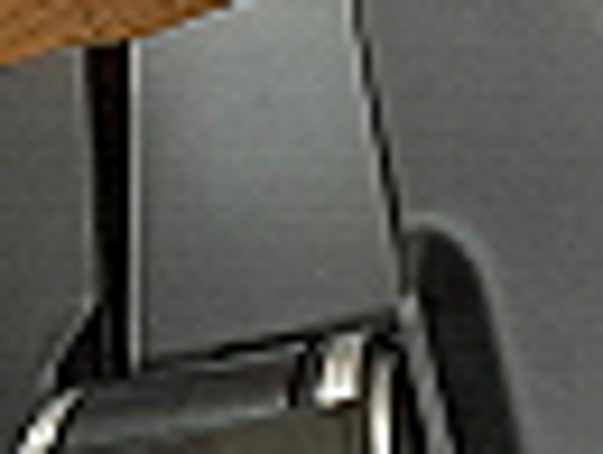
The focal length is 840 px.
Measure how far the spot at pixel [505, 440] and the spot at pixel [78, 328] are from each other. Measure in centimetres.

Roughly 25.4 centimetres.

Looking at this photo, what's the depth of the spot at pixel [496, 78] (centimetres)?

Roughly 43.3 centimetres.

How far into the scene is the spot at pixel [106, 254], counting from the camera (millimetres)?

Roughly 518 millimetres.

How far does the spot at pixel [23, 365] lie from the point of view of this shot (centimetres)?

Roughly 52.2 centimetres.

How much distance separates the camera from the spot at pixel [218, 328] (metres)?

Roughly 0.494 metres.

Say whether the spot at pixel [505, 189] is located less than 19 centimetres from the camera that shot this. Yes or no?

No.

